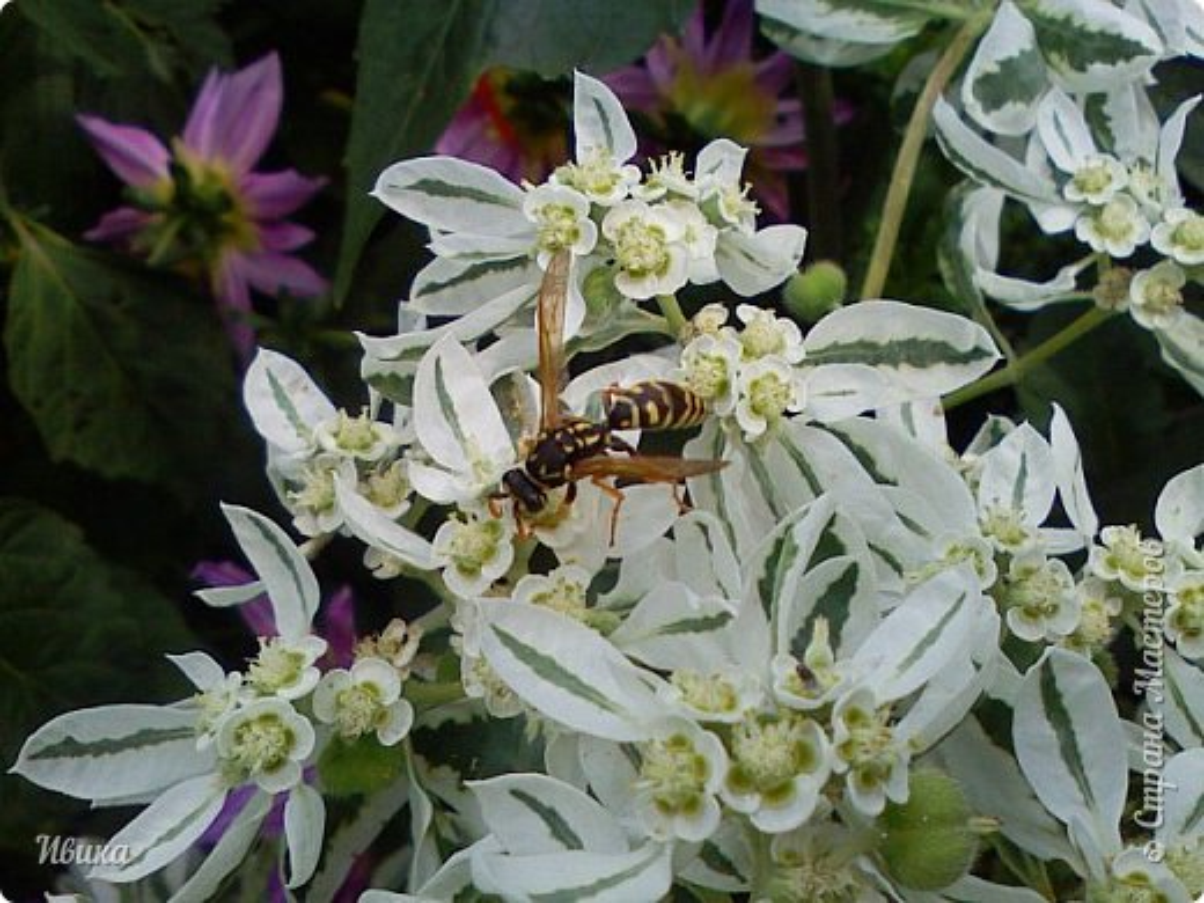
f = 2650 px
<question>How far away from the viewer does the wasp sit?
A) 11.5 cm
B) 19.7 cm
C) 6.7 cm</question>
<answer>B</answer>
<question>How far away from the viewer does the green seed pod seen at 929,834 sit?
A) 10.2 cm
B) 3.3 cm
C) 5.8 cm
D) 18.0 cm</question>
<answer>D</answer>
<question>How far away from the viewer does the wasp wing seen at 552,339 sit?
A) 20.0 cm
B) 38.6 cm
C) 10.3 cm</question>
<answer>A</answer>
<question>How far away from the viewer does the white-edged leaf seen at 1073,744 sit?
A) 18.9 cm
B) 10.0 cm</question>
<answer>A</answer>
